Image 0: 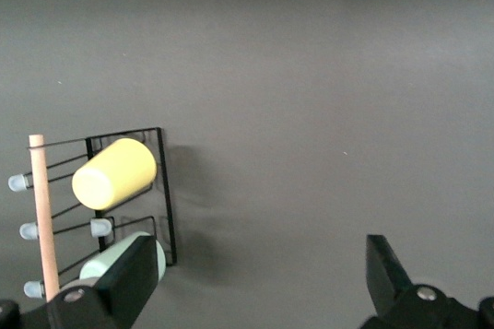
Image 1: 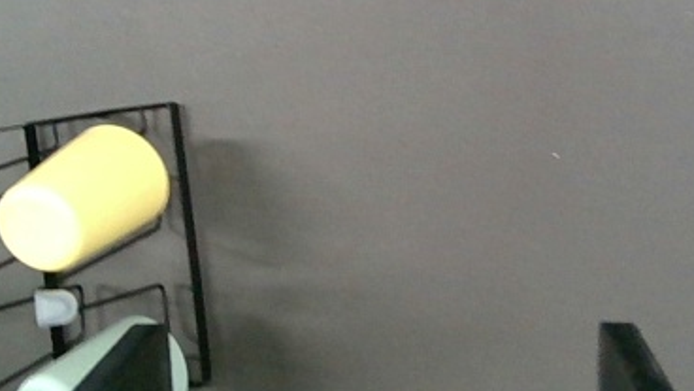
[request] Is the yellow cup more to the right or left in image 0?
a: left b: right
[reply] a: left
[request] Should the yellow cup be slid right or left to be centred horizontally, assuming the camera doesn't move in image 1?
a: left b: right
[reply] b: right
